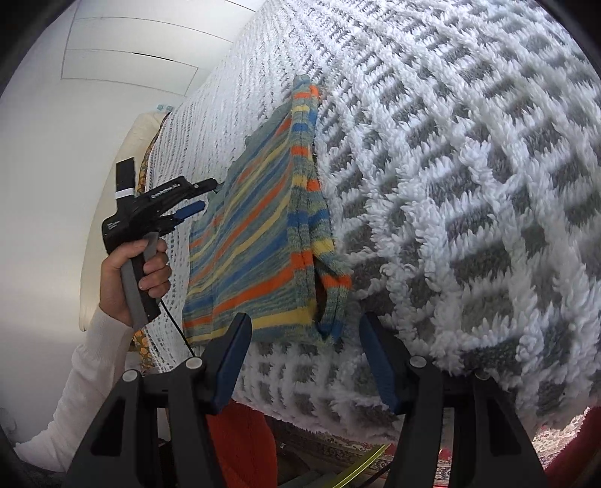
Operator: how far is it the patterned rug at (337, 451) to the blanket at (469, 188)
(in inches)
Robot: 44.4in
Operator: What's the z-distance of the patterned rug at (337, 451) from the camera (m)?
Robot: 0.759m
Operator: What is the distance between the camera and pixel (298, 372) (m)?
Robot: 0.155m
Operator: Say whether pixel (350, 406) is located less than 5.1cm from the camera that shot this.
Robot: no
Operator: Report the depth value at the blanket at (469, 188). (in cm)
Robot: 8.4cm
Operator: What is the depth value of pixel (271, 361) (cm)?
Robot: 18.6cm
